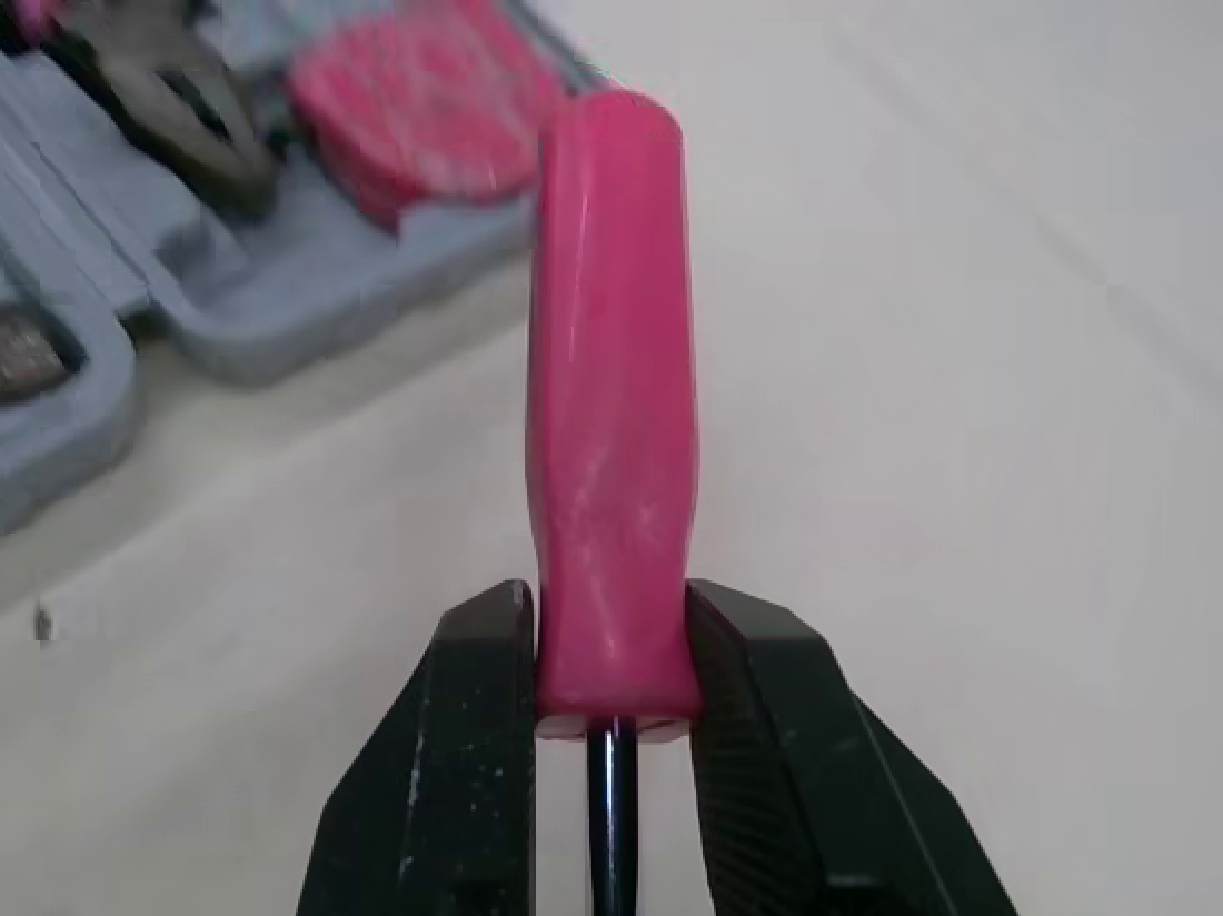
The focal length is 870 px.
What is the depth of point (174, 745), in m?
0.147
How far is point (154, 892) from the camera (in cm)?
13.8
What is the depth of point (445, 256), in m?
0.173
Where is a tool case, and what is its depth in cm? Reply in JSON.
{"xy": [65, 227], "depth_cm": 15.7}
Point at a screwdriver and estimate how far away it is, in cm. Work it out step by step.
Position in the image: (610, 323)
Edge pixels: (542, 579), (684, 578)
Size in the image = sqrt((684 - 542)**2 + (579 - 578)**2) = 142 px
Physical size ~ 1.6 cm
Distance from the camera = focal length * physical size / size in the image = 870 * 1.6 / 142 = 9.8 cm
